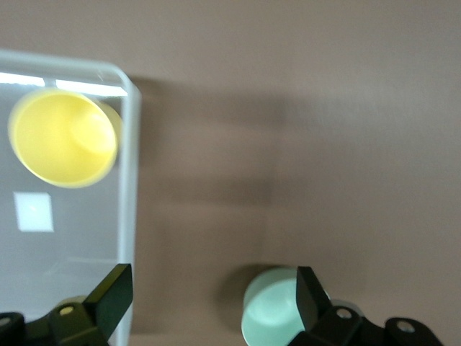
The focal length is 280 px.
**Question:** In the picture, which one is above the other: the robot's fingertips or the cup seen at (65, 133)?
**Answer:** the cup seen at (65, 133)

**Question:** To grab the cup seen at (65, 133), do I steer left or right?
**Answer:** left

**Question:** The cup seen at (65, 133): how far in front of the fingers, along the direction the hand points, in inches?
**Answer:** 4.6 inches

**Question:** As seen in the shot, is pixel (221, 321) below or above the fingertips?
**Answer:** below

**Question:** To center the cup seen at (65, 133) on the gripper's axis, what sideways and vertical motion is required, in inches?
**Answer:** left: 6.1 inches and up: 3.7 inches

